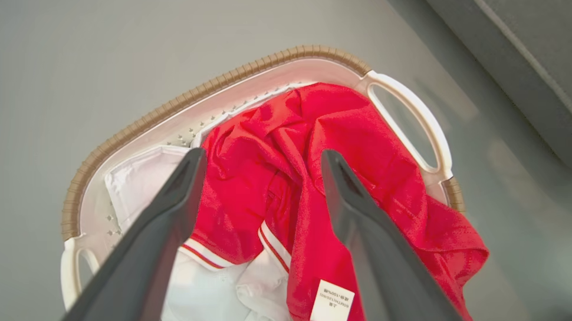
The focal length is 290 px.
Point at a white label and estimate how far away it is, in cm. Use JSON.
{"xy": [331, 304], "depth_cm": 22.0}
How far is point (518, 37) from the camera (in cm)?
32.7
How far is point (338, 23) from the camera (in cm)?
46.2
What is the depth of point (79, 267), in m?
0.21
